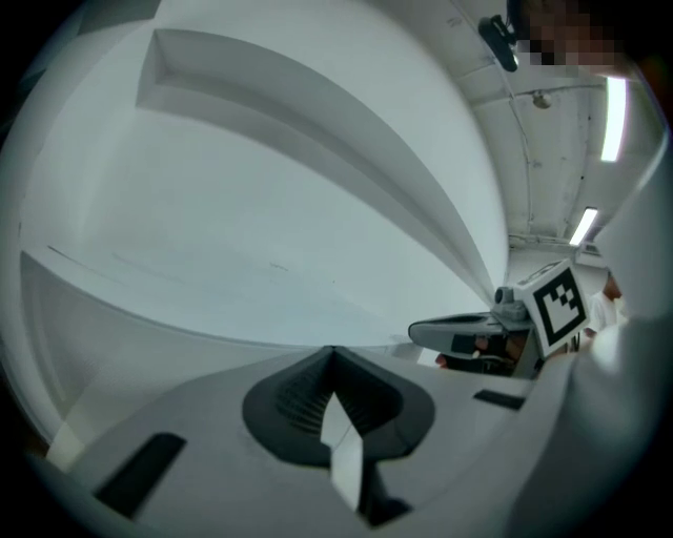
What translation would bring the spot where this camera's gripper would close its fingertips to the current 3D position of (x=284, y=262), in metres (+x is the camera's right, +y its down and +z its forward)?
(-0.143, -0.071, 0.295)

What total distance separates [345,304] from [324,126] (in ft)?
1.871

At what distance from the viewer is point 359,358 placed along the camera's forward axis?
0.087 meters

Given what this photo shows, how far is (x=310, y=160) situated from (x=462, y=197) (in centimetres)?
64.8

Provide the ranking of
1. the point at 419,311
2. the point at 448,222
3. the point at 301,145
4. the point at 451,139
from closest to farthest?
the point at 301,145 < the point at 451,139 < the point at 448,222 < the point at 419,311

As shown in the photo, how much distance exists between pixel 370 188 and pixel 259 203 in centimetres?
37.1

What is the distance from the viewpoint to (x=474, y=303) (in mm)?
1549

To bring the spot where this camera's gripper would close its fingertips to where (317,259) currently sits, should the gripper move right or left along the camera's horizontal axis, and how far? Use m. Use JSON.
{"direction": "left", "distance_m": 0.062}

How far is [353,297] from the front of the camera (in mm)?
537

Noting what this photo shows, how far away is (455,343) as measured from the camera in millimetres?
127

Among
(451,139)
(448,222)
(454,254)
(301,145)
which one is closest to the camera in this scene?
(301,145)

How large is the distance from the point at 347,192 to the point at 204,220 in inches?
15.84

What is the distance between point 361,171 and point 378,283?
0.405 metres

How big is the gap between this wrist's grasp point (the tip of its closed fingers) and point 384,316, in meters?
0.582

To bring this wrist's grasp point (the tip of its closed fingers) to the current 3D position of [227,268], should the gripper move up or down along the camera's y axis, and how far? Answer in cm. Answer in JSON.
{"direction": "up", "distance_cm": 5.5}

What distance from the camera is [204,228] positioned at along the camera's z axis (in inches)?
11.63

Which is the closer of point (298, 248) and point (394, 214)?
point (298, 248)

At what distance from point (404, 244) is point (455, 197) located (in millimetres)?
302

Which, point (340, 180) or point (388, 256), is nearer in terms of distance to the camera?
point (340, 180)

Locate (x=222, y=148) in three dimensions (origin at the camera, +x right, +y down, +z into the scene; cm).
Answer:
(-27.4, -29.2, 27.9)

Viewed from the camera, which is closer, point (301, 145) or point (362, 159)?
point (301, 145)

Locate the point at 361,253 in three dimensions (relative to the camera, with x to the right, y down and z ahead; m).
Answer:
(0.085, -0.051, 0.529)

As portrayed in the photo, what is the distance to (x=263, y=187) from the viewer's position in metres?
0.349

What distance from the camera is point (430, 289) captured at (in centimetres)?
82.5

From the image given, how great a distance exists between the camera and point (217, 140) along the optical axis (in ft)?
0.874

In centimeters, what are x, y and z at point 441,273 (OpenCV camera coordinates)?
(64.9, 3.0, 87.4)

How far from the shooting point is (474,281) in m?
1.394
